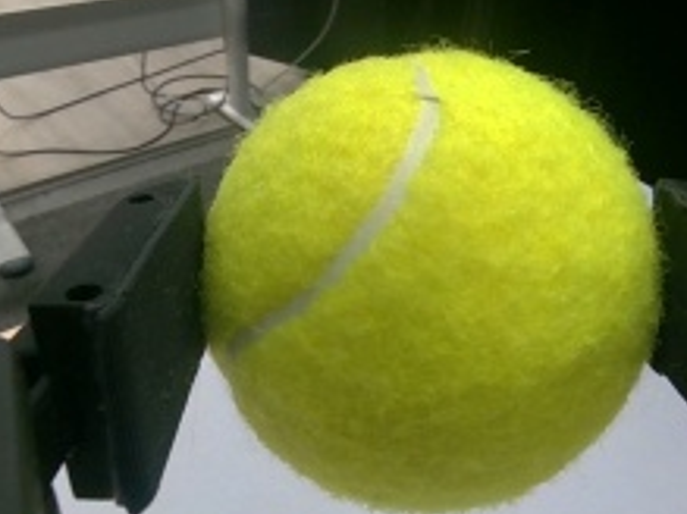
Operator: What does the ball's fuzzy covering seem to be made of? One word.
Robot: Felt
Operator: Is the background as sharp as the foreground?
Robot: No, the background looks softer and less detailed than the foreground.
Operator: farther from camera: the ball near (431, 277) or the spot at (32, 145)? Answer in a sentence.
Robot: It's the spot at (32, 145).
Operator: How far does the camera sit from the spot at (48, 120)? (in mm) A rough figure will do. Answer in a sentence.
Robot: It's roughly 2084 millimeters from the lens.
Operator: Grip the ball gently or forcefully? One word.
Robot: Gently
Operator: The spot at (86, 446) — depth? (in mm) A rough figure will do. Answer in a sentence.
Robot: The spot at (86, 446) sits about 81 millimeters away.
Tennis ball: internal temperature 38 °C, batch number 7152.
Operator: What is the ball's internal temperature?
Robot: The ball's internal temperature is 38 °C.
